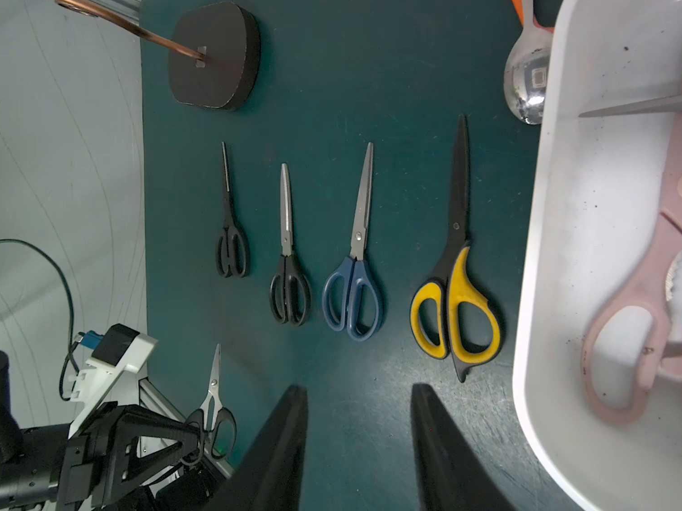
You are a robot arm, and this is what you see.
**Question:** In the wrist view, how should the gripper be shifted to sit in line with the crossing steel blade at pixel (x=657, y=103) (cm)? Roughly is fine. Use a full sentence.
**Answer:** You point straight at the crossing steel blade at pixel (x=657, y=103) after moving 15 cm right and 7 cm up.

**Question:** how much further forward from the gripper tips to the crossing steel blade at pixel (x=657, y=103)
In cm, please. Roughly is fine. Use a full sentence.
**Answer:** The fingertips would come level with the crossing steel blade at pixel (x=657, y=103) after a forward move of 10 cm.

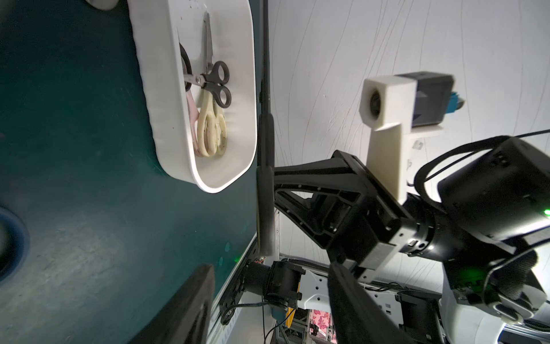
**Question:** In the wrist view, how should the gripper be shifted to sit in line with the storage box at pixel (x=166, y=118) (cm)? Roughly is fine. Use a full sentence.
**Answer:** You point straight at the storage box at pixel (x=166, y=118) after moving 10 cm left and 4 cm up.

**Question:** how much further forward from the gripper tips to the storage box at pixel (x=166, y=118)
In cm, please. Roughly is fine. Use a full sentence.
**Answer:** The fingertips would come level with the storage box at pixel (x=166, y=118) after a forward move of 13 cm.

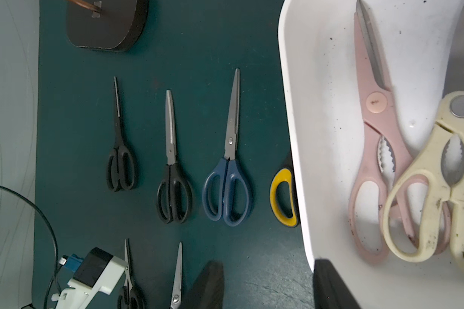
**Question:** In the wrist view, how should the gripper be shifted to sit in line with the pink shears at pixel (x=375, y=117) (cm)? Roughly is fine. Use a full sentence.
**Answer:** You point straight at the pink shears at pixel (x=375, y=117) after moving 10 cm right and 0 cm up.

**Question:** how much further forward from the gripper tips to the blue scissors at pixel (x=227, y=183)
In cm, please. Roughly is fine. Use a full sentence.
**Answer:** The fingertips would come level with the blue scissors at pixel (x=227, y=183) after a forward move of 18 cm.

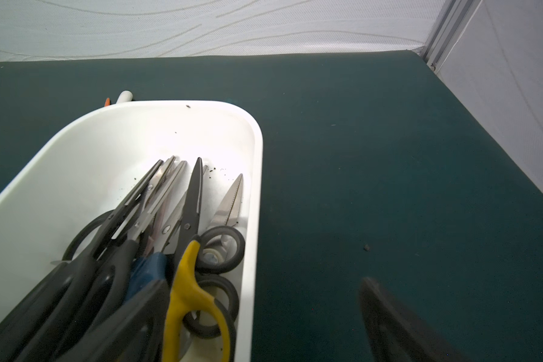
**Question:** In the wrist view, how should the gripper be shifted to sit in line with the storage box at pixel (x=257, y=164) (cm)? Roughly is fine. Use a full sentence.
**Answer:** You point straight at the storage box at pixel (x=257, y=164) after moving 0 cm left and 3 cm up.

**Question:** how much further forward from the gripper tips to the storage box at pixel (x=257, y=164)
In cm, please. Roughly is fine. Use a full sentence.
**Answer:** The fingertips would come level with the storage box at pixel (x=257, y=164) after a forward move of 7 cm.

